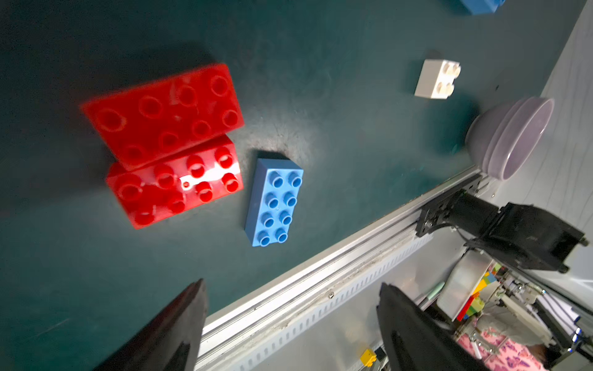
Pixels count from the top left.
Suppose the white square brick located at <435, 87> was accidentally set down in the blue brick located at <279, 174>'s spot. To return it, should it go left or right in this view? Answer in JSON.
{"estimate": "right"}
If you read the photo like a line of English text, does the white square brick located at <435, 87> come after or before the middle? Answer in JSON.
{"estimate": "after"}
